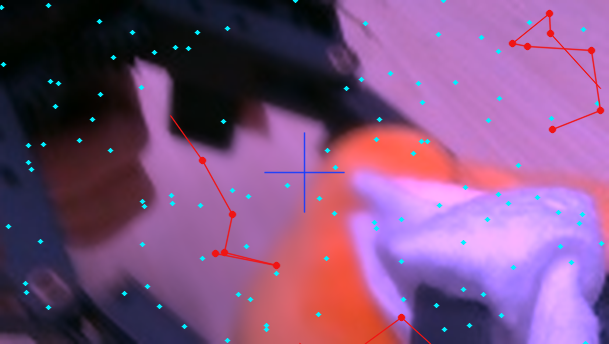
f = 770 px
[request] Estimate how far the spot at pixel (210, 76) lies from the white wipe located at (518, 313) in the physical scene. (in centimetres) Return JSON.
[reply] {"value_cm": 12.0}
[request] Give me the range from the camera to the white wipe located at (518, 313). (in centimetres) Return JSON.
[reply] {"value_cm": 8.8}
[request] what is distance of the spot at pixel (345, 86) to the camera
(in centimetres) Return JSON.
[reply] {"value_cm": 18.8}
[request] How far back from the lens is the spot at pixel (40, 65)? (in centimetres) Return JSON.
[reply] {"value_cm": 18.0}
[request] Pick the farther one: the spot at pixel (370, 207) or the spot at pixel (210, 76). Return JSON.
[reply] {"value": "spot at pixel (210, 76)"}
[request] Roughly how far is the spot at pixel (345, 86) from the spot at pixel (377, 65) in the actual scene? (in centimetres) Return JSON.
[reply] {"value_cm": 22.4}
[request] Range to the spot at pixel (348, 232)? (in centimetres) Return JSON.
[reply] {"value_cm": 12.9}
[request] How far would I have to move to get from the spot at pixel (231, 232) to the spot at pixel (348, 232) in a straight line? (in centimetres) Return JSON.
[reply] {"value_cm": 19.0}
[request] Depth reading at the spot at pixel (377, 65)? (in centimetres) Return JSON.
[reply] {"value_cm": 40.7}
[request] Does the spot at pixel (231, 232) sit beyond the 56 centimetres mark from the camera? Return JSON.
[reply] {"value": false}
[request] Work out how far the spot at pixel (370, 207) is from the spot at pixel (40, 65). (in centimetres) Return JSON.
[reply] {"value_cm": 8.7}
